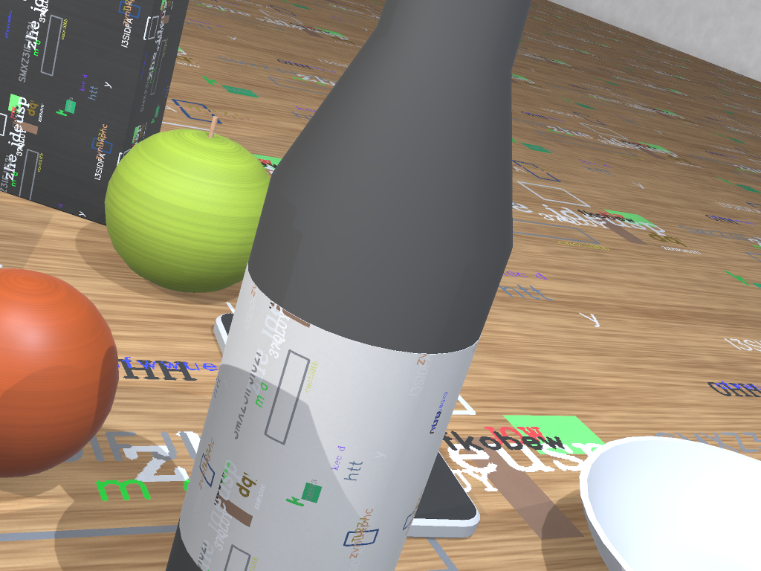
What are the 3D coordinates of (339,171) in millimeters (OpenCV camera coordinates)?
(-9, -24, 212)

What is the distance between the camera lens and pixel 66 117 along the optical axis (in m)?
0.527

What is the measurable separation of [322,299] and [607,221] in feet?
2.416

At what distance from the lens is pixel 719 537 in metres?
0.412

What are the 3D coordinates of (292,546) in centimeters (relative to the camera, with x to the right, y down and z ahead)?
(-2.1, 6.2, 23.6)

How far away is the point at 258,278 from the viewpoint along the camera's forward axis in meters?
0.228

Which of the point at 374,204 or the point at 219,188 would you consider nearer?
the point at 374,204

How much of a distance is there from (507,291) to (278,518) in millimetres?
428

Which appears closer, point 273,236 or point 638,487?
point 273,236

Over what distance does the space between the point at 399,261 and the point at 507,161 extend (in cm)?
3.6

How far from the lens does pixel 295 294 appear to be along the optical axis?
0.718 feet

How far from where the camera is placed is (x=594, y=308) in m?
0.666

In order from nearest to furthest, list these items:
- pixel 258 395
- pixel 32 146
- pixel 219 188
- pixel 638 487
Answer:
pixel 258 395, pixel 638 487, pixel 219 188, pixel 32 146

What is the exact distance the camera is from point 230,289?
0.516 meters

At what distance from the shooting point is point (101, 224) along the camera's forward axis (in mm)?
545

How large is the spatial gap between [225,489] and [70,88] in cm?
34.4

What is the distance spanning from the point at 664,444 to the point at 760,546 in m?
0.056

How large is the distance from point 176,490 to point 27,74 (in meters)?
0.280

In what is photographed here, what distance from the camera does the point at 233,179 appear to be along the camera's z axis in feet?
1.512

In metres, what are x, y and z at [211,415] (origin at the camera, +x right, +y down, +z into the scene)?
(-0.042, 0.033, 0.247)

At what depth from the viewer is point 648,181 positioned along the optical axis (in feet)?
3.836

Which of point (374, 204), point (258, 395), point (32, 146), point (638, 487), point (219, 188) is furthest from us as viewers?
point (32, 146)
